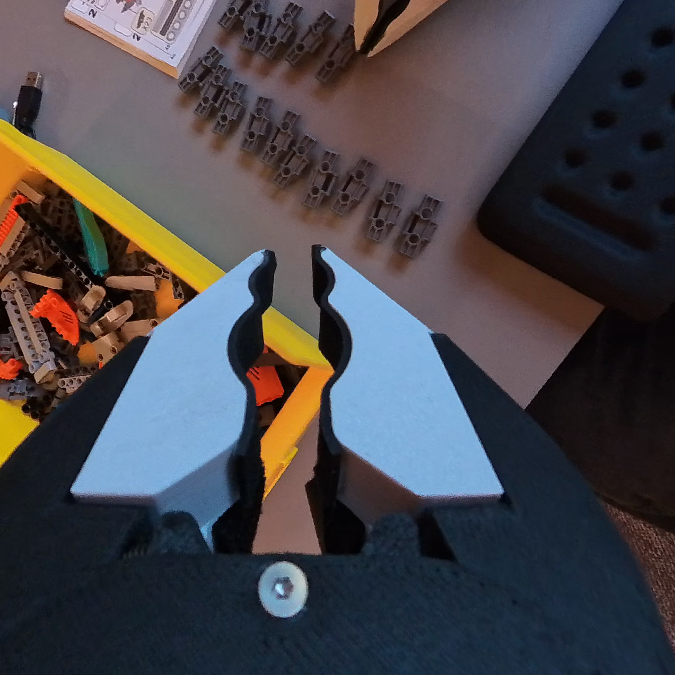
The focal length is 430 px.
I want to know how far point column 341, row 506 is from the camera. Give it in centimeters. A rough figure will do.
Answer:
28 centimeters
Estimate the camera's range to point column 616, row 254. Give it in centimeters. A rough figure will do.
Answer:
22 centimeters
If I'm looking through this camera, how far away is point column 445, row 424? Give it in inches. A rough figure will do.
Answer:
3 inches
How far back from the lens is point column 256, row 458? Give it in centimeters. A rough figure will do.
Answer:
8 centimeters
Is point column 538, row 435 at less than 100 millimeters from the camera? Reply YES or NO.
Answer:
YES
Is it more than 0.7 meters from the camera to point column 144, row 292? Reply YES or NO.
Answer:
NO
